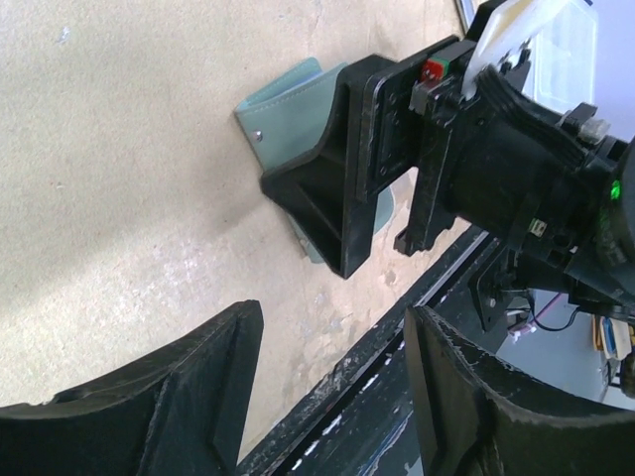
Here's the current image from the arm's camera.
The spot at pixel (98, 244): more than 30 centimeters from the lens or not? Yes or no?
No.
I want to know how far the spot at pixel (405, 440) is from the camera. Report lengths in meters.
0.366 meters.
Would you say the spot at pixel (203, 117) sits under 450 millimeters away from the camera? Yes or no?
Yes.
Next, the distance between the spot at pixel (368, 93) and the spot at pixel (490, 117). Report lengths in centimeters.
5.7 centimeters.
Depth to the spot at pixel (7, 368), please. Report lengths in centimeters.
18.2 centimeters.
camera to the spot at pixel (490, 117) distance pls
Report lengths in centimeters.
16.7 centimeters.
